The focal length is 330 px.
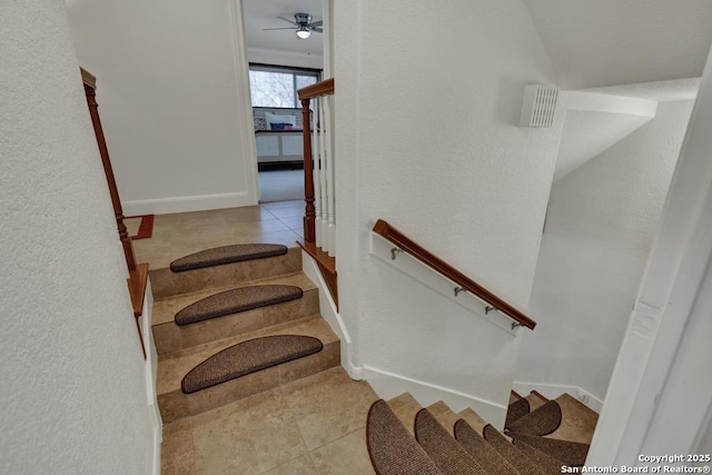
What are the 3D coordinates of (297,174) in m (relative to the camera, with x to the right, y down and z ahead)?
(-1.14, -1.24, 6.50)

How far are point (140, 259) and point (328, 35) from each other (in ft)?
7.05

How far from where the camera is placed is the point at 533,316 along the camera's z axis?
3.70m

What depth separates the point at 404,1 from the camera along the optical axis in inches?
52.8

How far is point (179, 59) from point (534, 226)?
3086 mm

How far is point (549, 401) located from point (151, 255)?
13.2 ft

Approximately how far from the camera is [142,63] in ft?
8.84

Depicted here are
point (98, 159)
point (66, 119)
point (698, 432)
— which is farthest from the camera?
point (98, 159)

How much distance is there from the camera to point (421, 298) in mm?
1847

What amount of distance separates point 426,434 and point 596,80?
2.11 m

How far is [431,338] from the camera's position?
198 centimetres

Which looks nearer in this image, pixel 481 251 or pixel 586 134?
pixel 481 251

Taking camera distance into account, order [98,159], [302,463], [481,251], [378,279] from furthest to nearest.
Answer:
[481,251] > [378,279] > [302,463] > [98,159]

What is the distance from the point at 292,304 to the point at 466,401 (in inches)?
54.4

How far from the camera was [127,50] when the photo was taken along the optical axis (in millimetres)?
2623

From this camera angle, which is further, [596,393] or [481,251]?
[596,393]

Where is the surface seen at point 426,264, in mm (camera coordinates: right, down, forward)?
(356, 135, 1673)

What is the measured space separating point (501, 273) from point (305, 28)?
166 inches

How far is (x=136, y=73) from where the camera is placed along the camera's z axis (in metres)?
2.69

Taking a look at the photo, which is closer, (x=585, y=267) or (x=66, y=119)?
(x=66, y=119)

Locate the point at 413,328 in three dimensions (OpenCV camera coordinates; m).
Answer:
(0.33, 0.52, 1.88)

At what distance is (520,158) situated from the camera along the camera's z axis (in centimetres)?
192

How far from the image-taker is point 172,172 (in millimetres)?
3020
